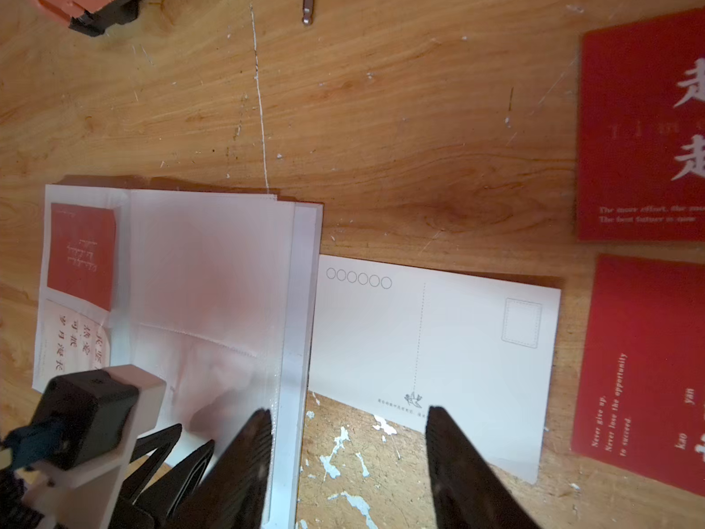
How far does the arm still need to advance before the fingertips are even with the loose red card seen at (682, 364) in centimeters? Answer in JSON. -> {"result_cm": 3.6}
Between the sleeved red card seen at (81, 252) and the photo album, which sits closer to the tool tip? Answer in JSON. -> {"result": "photo album"}
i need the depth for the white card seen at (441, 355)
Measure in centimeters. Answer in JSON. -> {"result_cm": 17.6}
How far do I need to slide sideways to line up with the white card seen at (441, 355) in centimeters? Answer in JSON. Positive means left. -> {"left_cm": -5.2}
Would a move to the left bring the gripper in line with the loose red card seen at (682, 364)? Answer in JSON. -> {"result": false}
